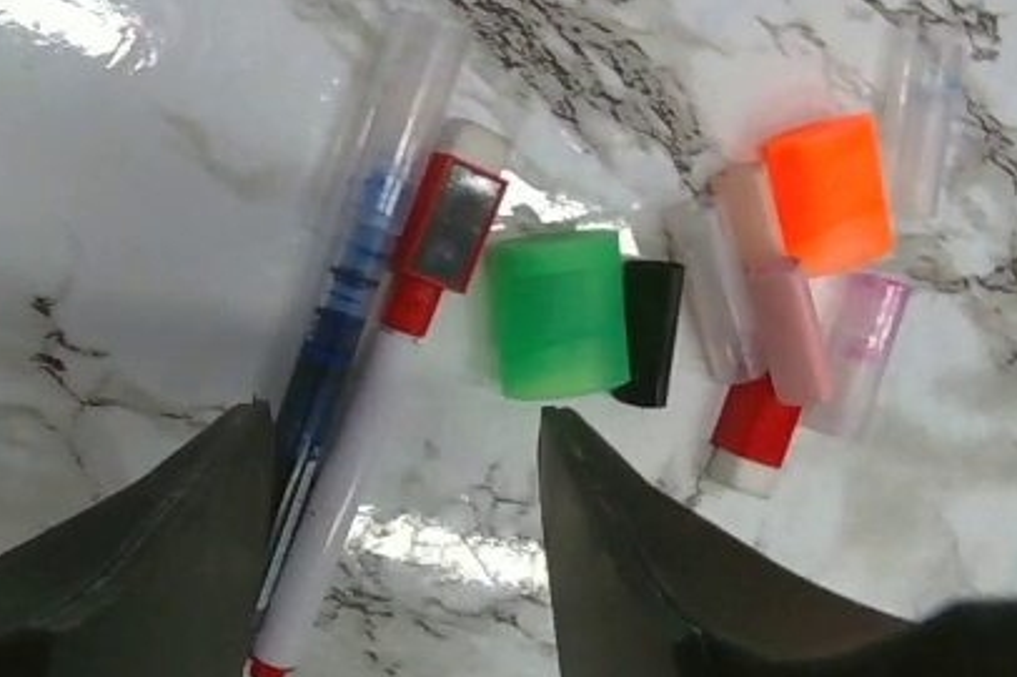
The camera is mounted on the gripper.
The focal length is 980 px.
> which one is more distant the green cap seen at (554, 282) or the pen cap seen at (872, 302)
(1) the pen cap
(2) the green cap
1
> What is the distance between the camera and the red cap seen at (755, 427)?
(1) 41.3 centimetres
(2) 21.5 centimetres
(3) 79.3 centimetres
2
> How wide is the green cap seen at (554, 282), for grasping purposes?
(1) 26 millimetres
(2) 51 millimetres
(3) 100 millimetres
1
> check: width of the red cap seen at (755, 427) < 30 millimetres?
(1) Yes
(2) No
1
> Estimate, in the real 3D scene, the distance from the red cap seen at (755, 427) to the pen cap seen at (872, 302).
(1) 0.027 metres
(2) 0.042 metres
2
